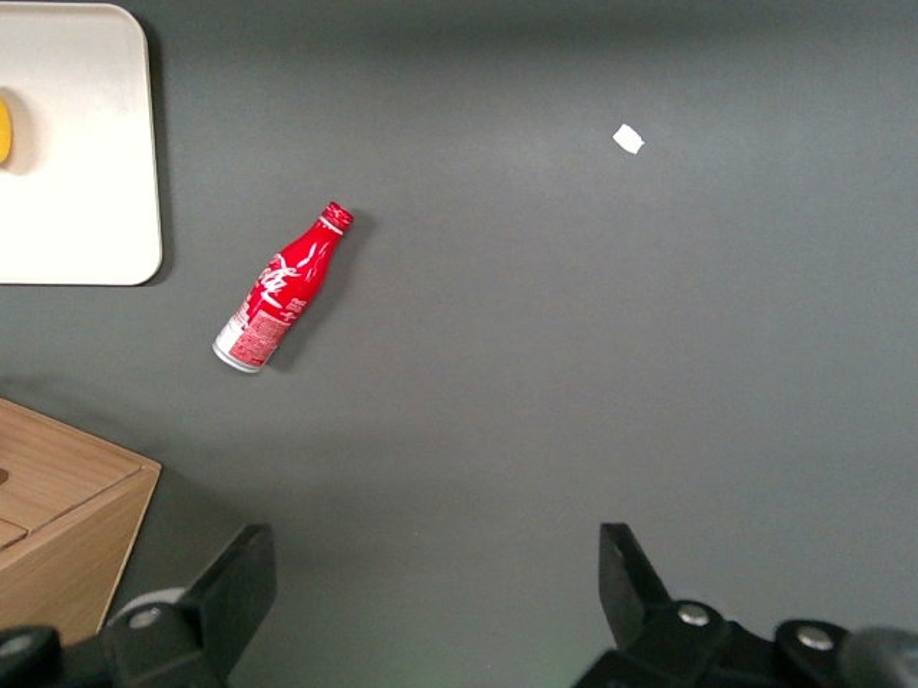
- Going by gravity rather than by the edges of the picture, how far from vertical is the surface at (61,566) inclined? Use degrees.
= 0
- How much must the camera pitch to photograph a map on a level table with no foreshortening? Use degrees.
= 8
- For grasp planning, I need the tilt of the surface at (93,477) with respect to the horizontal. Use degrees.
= 88
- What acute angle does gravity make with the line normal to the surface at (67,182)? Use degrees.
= 1
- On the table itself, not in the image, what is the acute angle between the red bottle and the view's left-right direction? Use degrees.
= 52
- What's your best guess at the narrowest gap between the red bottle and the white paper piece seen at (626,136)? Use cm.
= 27
